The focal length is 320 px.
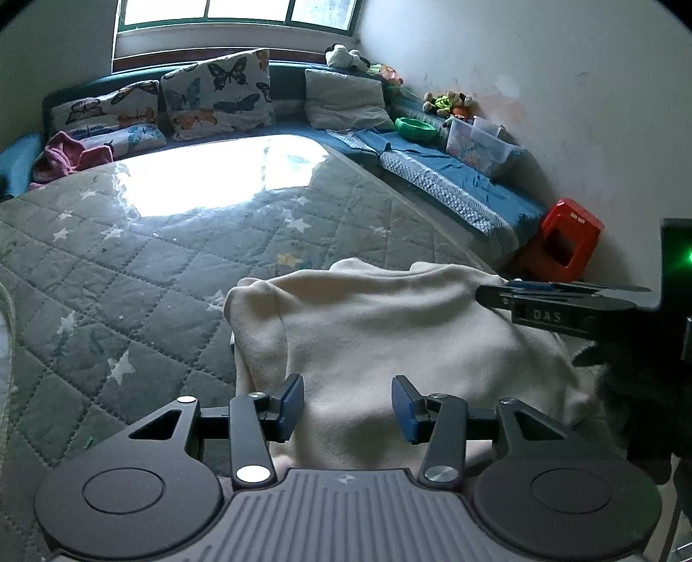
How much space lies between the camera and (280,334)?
18.9 centimetres

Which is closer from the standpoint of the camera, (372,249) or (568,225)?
(372,249)

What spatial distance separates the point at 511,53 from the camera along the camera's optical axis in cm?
133.9

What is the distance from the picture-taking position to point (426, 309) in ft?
0.758

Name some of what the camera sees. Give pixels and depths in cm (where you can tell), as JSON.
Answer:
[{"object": "red stool", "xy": [562, 242], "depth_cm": 137.4}, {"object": "quilted green table", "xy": [152, 260], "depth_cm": 24.3}, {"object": "cream garment", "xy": [389, 329], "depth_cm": 21.5}, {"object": "pink cloth", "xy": [69, 151]}]

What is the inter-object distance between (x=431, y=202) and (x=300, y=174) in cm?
114.1

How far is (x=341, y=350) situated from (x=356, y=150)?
4.995ft

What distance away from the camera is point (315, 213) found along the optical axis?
0.344m

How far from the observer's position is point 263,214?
32.2 cm

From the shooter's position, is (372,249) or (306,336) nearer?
(306,336)

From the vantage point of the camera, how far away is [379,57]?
2146 mm

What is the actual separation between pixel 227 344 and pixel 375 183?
33.2 centimetres

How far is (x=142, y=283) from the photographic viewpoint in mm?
222

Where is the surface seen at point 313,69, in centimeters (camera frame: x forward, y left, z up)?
(162.2, 22.1, 147.3)

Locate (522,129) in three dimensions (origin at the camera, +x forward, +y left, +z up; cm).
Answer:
(154.1, -105.8, 106.6)

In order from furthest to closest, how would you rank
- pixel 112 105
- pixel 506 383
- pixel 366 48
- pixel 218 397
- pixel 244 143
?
1. pixel 366 48
2. pixel 112 105
3. pixel 244 143
4. pixel 506 383
5. pixel 218 397

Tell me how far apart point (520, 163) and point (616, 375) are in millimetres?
1972

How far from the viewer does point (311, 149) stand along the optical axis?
19.31 inches
